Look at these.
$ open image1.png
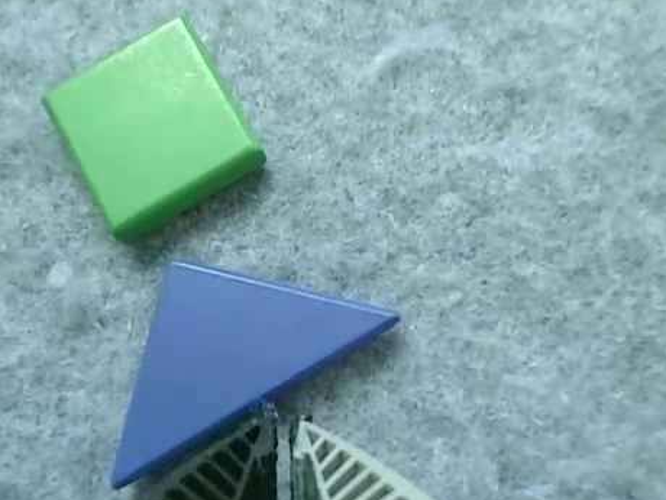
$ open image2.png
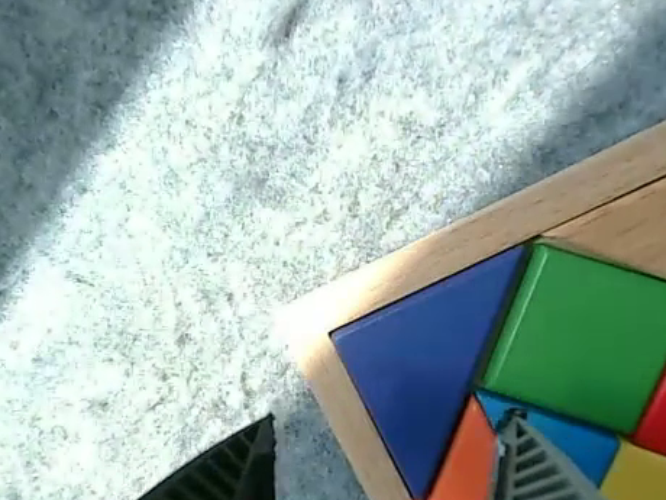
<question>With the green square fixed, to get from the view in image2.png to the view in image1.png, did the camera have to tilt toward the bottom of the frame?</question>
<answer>yes</answer>
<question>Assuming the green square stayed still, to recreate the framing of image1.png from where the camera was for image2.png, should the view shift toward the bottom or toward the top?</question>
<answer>toward the bottom</answer>
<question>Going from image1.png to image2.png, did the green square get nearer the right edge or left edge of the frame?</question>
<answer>right edge</answer>
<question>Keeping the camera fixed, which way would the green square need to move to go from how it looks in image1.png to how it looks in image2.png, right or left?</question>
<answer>right</answer>
